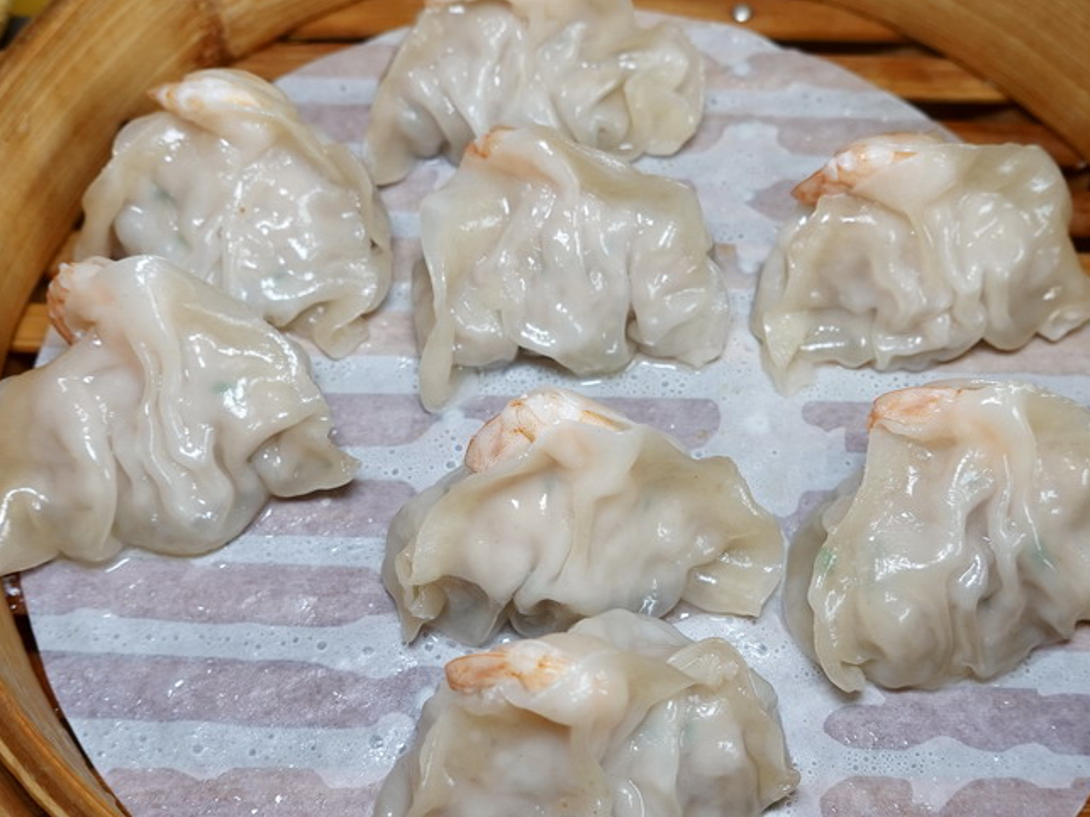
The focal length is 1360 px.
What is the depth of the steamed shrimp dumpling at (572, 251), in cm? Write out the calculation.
Endpoints: (413, 292), (727, 292)
Actual size ~ 5.6 cm
Apparent size = 727 - 413 = 314 px
Distance = focal length * actual size / apparent size = 1360 * 5.6 / 314 = 24.3 cm
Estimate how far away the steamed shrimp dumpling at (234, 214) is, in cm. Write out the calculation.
Endpoints: (91, 183), (385, 298)
Actual size ~ 5.8 cm
Apparent size = sqrt((385 - 91)**2 + (298 - 183)**2) = 316 px
Distance = focal length * actual size / apparent size = 1360 * 5.8 / 316 = 25.0 cm
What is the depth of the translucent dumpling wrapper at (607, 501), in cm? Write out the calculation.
Endpoints: (382, 565), (780, 527)
Actual size ~ 6.5 cm
Apparent size = sqrt((780 - 382)**2 + (565 - 527)**2) = 400 px
Distance = focal length * actual size / apparent size = 1360 * 6.5 / 400 = 22.1 cm
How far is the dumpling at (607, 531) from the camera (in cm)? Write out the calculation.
Endpoints: (383, 572), (781, 531)
Actual size ~ 6.5 cm
Apparent size = sqrt((781 - 383)**2 + (572 - 531)**2) = 400 px
Distance = focal length * actual size / apparent size = 1360 * 6.5 / 400 = 22.1 cm
